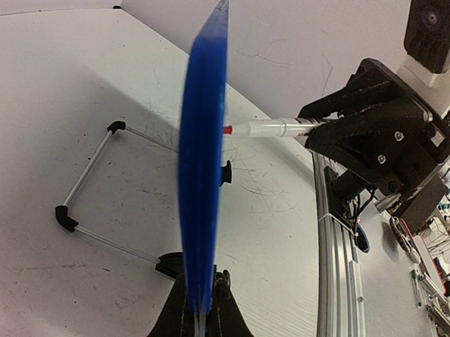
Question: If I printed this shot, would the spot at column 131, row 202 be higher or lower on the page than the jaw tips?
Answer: Higher.

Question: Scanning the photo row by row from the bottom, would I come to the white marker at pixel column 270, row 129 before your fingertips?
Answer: No.

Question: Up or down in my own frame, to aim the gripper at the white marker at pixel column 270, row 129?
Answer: Up.

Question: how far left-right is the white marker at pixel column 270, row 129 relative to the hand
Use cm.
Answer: Right by 3.3 centimetres.

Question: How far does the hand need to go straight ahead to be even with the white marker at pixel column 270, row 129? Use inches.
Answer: About 2.2 inches.

